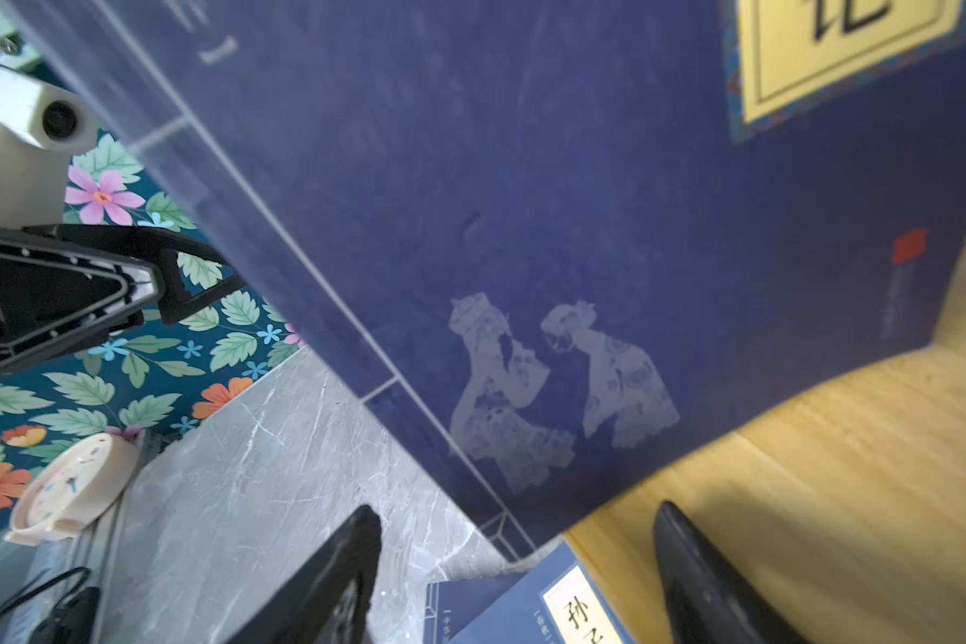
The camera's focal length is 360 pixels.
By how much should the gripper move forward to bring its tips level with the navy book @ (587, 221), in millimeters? 10 millimeters
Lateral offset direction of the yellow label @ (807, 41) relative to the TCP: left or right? right
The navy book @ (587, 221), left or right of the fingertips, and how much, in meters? right by 0.016 meters
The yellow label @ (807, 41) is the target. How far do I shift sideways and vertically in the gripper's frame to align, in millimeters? right by 52 millimeters, up by 98 millimeters
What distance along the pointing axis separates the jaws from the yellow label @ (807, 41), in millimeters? 13 millimeters
